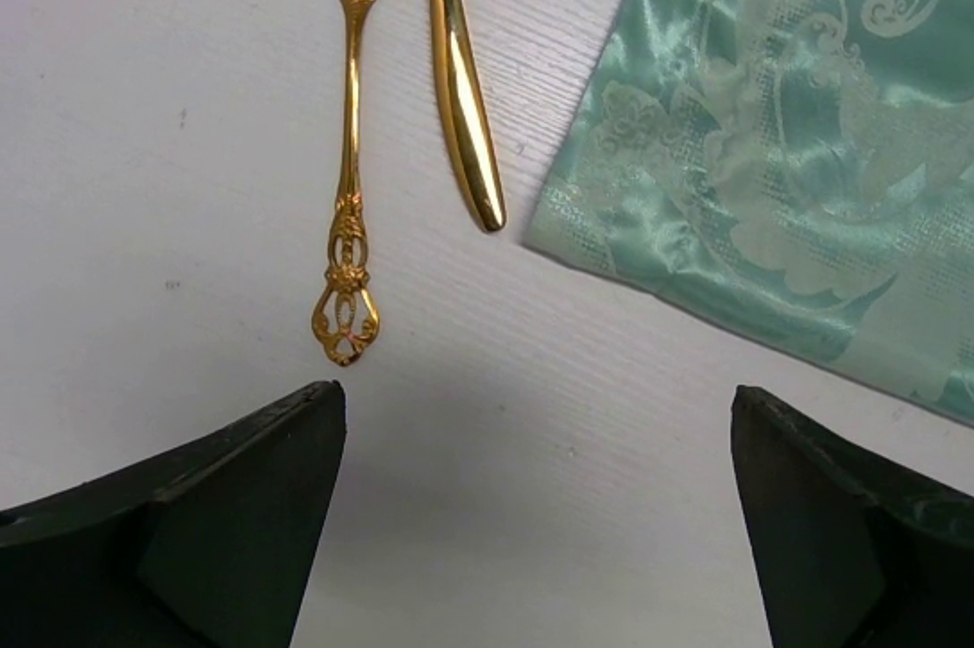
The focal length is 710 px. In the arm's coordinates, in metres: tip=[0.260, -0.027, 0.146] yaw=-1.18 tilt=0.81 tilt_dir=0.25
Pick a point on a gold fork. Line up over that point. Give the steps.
Gold fork: at (351, 101)
Where the gripper would land: (501, 335)
Gap right in the picture ≈ -0.057 m
Gap up in the picture ≈ 0.090 m
Picture right, in the arm's axes = (cos(yaw), sin(yaw)) = (cos(-1.18), sin(-1.18)) = (0.381, -0.925)
Picture up, in the arm's axes = (-sin(yaw), cos(yaw)) = (0.925, 0.381)
Move = gap right × picture right + gap up × picture up = -0.057 × (0.381, -0.925) + 0.090 × (0.925, 0.381) = (0.062, 0.087) m
Target = tip + move = (0.260, -0.027) + (0.062, 0.087) = (0.322, 0.060) m
Distance to move = √(0.062² + 0.087²) = 0.107 m
Already lined up (within 0.02 m)? 0.107 ≥ 0.02, so no
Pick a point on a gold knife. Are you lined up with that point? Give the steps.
Gold knife: at (455, 65)
Where the gripper would land: (501, 335)
Gap right in the picture ≈ -0.018 m
Gap up in the picture ≈ 0.104 m
Picture right, in the arm's axes = (cos(yaw), sin(yaw)) = (cos(-1.18), sin(-1.18)) = (0.381, -0.925)
Picture up, in the arm's axes = (-sin(yaw), cos(yaw)) = (0.925, 0.381)
Move = gap right × picture right + gap up × picture up = -0.018 × (0.381, -0.925) + 0.104 × (0.925, 0.381) = (0.089, 0.056) m
Target = tip + move = (0.260, -0.027) + (0.089, 0.056) = (0.349, 0.029) m
Distance to move = √(0.089² + 0.056²) = 0.105 m
Lined up (within 0.02 m)? 0.105 ≥ 0.02, so no
